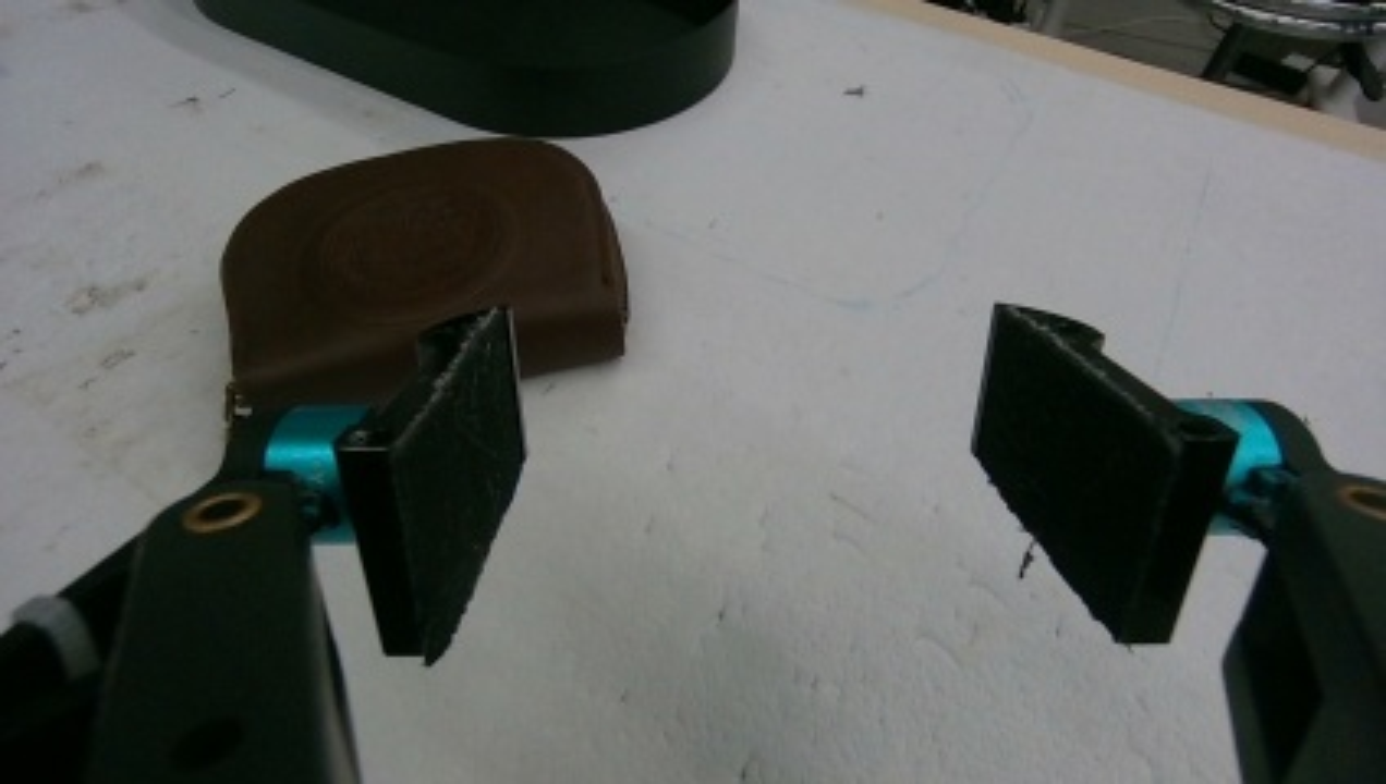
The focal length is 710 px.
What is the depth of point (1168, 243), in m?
0.246
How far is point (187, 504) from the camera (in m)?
0.070
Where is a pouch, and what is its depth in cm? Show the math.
Pixel: (426, 259)
Edge pixels: (226, 300), (617, 239)
Size in pixels = sqrt((617 - 226)**2 + (300 - 239)**2) = 396 px
Real size ~ 10.3 cm
Depth = focal length * real size / size in pixels = 710 * 10.3 / 396 = 18.5 cm
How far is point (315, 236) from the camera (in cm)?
19.5
